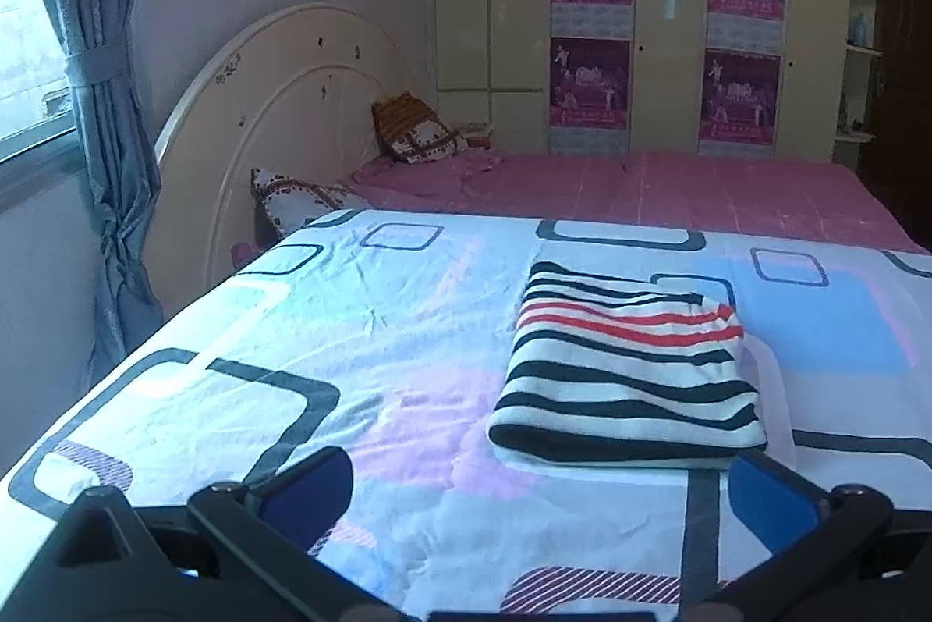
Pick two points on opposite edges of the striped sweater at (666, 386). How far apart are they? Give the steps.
True size ~ 20.1 cm
Edges: (512, 354), (757, 405)
Size in the image = sqrt((757 - 512)**2 + (405 - 354)**2) = 250 px
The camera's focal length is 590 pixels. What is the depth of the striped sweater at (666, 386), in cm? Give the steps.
Depth = focal length * true size / size in the image = 590 * 20.1 / 250 = 47.4 cm
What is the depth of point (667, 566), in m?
0.348
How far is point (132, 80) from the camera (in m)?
0.815
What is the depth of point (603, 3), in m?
2.416
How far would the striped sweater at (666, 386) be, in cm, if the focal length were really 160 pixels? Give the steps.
Depth = focal length * true size / size in the image = 160 * 20.1 / 250 = 12.9 cm
